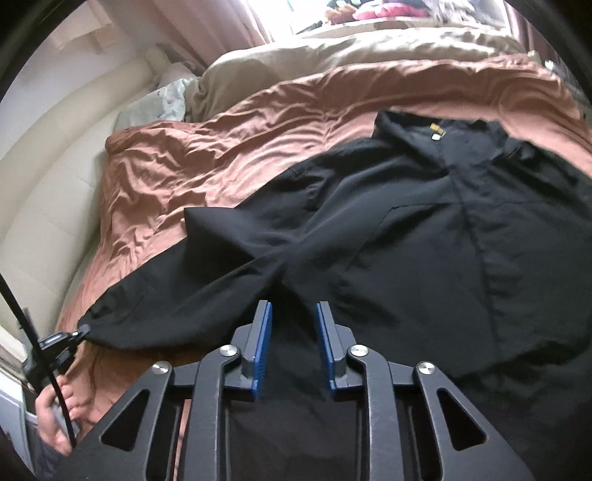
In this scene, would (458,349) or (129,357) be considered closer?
(458,349)

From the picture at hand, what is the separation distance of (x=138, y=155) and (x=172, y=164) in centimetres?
20.0

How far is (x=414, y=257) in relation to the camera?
246 mm

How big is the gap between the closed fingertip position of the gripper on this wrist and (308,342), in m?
0.118

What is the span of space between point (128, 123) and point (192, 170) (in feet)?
1.832

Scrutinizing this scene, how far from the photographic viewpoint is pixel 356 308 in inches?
9.07

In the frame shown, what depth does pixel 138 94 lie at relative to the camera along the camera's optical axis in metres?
0.758

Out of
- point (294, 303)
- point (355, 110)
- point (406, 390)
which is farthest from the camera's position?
point (355, 110)

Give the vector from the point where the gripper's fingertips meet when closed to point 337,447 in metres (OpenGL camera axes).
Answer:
(0.042, -0.137, -0.024)

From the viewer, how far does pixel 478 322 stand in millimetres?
172

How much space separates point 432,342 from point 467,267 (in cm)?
10.0

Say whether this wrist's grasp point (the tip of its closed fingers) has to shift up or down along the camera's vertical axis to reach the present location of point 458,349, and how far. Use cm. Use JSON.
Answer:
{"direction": "down", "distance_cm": 5.4}

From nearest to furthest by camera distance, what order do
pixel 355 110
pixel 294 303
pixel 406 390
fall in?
pixel 406 390
pixel 294 303
pixel 355 110

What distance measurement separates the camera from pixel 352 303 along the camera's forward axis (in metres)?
0.235

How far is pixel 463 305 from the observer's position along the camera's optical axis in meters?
0.190

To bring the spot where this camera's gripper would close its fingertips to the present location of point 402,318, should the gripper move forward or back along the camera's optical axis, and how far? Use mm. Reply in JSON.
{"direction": "forward", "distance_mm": 80}

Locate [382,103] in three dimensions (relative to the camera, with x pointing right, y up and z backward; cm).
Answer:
(22.4, 36.9, -44.8)

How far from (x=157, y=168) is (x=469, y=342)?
0.767 metres

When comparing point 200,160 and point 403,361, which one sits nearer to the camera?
point 403,361

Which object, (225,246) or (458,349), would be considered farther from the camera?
(225,246)

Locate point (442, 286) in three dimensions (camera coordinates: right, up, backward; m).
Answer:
(0.166, -0.034, -0.213)

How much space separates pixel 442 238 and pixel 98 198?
975 mm

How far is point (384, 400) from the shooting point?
57 mm

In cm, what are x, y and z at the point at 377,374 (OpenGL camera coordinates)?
(3.0, -4.1, -6.8)

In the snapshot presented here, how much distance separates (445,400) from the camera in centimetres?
5.6

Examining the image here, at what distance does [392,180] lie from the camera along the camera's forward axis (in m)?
0.316

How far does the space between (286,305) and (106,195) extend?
0.808 metres
